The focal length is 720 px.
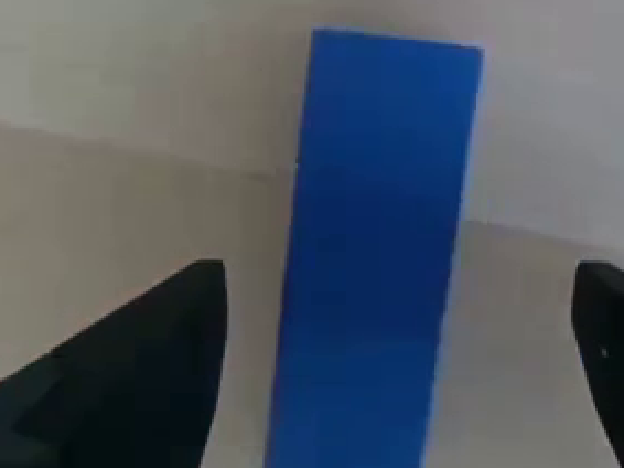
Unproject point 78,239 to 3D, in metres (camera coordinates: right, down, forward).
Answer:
(-0.041, 0.001, 0.128)

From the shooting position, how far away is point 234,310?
130mm

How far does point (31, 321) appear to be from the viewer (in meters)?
0.132

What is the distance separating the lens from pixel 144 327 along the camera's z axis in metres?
0.080

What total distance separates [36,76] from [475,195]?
78 mm

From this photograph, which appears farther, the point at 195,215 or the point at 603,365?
the point at 195,215

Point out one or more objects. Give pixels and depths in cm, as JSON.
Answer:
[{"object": "purple block", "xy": [371, 272], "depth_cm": 10.0}]

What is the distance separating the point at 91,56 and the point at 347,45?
0.050 metres

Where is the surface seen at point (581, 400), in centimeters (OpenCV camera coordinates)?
(4.9, 3.0, 13.0)

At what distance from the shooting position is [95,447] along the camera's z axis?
0.064 m

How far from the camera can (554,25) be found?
0.372ft

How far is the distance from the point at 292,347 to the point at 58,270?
51 millimetres

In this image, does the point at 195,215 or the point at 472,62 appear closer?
the point at 472,62

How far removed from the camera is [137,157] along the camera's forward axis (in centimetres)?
12.3

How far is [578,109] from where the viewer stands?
0.117 m

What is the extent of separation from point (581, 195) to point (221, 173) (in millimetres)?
62

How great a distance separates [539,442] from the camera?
133mm
